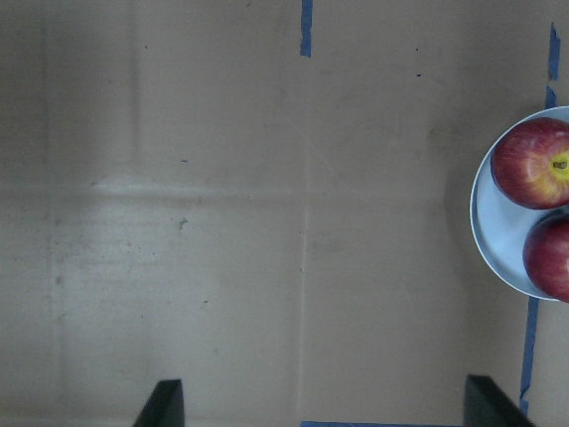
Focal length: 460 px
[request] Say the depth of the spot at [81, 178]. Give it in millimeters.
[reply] roughly 453 millimetres
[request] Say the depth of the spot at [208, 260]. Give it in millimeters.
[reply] roughly 458 millimetres
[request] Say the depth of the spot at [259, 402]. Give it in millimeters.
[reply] roughly 471 millimetres
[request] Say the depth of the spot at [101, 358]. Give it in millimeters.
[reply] roughly 469 millimetres
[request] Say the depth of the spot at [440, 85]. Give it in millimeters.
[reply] roughly 439 millimetres
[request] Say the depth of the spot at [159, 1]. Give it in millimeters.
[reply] roughly 437 millimetres
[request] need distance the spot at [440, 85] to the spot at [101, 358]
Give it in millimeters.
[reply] roughly 433 millimetres
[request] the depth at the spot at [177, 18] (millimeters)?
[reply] roughly 438 millimetres
